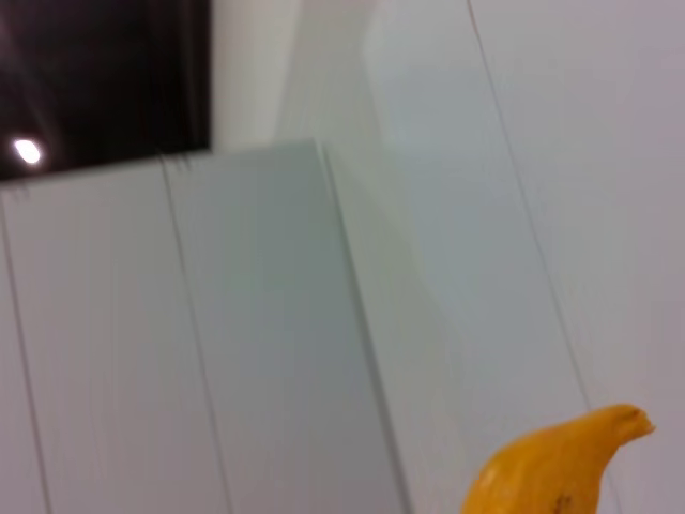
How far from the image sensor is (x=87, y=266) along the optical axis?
4.067 feet

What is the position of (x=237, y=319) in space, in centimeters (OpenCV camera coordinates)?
(-22.4, 12.0, 128.5)

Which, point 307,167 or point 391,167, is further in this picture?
point 307,167

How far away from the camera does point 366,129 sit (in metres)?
1.090

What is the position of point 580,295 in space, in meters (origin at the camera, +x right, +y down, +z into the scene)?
(0.220, 0.034, 0.621)

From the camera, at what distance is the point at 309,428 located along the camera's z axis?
1.289m

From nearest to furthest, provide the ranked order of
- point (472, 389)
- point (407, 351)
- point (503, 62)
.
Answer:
1. point (503, 62)
2. point (472, 389)
3. point (407, 351)

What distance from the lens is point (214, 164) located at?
1.314 metres

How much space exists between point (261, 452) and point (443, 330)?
0.520m

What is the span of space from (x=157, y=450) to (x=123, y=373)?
0.159m

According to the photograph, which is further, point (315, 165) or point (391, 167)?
point (315, 165)

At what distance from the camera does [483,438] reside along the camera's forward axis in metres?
0.893

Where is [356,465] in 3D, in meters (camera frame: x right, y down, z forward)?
(0.014, 0.412, 1.299)

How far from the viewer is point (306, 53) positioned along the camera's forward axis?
1.328m

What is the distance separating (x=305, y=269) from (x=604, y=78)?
0.859m

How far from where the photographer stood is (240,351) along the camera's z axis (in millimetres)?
1280

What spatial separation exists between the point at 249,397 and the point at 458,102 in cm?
75.5

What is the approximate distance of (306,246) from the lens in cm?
132.8

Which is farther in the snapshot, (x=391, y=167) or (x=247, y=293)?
(x=247, y=293)

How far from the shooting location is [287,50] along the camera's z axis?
1.467 metres

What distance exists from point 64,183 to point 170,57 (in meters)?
3.073

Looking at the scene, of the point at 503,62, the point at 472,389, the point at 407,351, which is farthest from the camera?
the point at 407,351

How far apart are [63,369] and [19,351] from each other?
8.5 cm
